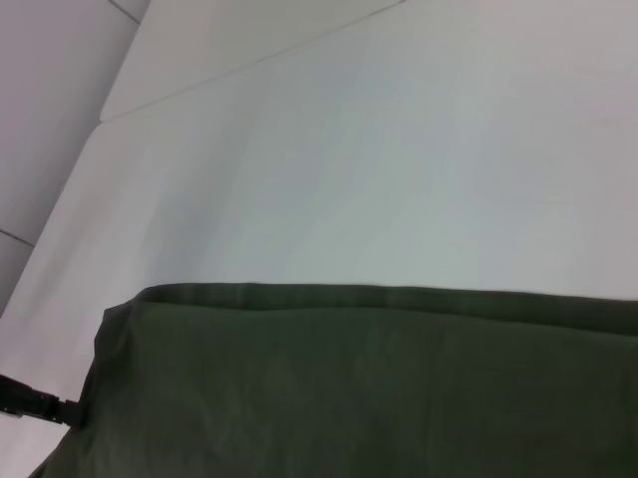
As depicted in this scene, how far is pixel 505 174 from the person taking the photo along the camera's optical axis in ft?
1.140

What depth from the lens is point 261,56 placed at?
2.109ft

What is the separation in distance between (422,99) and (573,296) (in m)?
0.197

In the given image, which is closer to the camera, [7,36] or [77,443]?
[77,443]

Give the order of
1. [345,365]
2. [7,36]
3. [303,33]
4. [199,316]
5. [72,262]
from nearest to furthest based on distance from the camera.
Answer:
[345,365]
[199,316]
[303,33]
[72,262]
[7,36]

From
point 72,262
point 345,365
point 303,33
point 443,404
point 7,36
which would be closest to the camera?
point 443,404

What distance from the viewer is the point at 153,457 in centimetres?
42.0

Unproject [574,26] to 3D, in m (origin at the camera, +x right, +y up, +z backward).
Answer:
(0.148, 0.128, -0.362)

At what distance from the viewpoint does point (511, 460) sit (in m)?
0.259

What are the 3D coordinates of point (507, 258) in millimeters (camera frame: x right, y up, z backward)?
(97, -9, -321)

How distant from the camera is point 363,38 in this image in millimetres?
519

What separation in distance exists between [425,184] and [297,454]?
182 mm

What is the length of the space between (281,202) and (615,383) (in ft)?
0.989

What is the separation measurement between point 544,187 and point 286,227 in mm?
210

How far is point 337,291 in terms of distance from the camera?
0.382 m

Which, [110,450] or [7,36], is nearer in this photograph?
[110,450]

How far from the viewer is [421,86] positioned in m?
0.436

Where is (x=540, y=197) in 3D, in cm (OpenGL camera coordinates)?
(11.5, 2.4, -32.4)

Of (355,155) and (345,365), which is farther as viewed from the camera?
(355,155)

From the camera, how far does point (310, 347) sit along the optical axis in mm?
365

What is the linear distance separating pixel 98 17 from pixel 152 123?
0.343 meters

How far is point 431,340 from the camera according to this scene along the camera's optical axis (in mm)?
312

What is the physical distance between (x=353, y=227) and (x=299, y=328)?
0.084 meters
